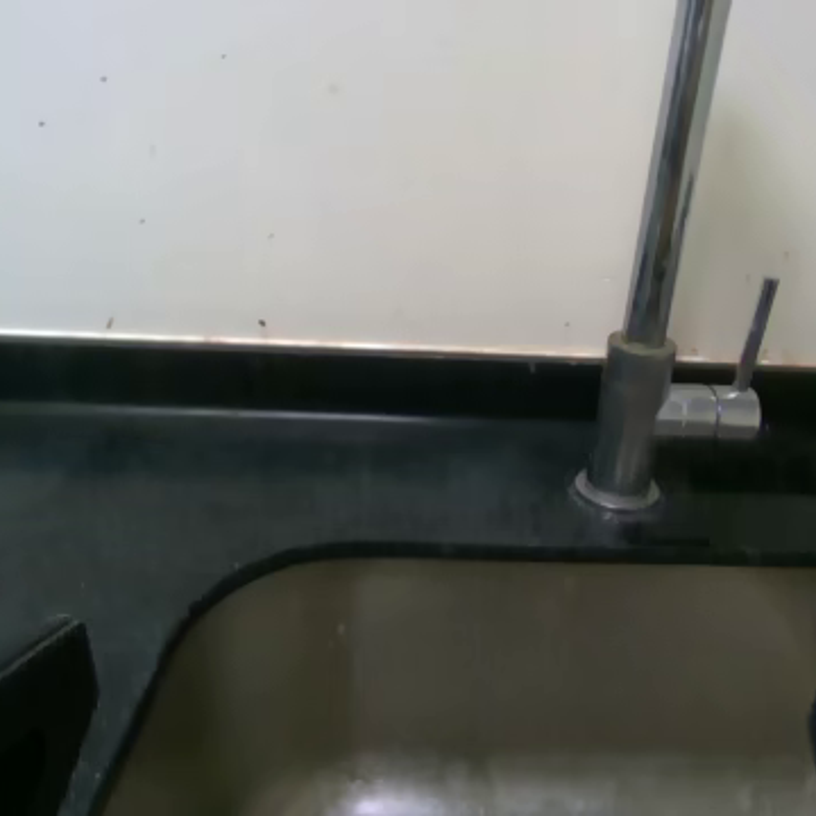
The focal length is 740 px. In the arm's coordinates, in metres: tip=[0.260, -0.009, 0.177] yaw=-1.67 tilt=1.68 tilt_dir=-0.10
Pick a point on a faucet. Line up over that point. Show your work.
Faucet: at (651, 295)
Going straight down, the gripper lands: below the image
Error right in the image ≈ 0.069 m
Error up in the image ≈ 0.240 m
Image right, in the arm's axes = (cos(yaw), sin(yaw)) = (cos(-1.67), sin(-1.67)) = (-0.099, -0.995)
Image up, in the arm's axes = (-sin(yaw), cos(yaw)) = (0.995, -0.099)
Move = error right · image right + error up · image up = 0.069 · (-0.099, -0.995) + 0.240 · (0.995, -0.099) = (0.232, -0.092) m
Target = tip + move = (0.260, -0.009) + (0.232, -0.092) = (0.492, -0.101) m
Length of the move = √(0.232² + (-0.092)²) = 0.250 m
Lined up before moving (within 0.02 m)? 0.250 ≥ 0.02, so no
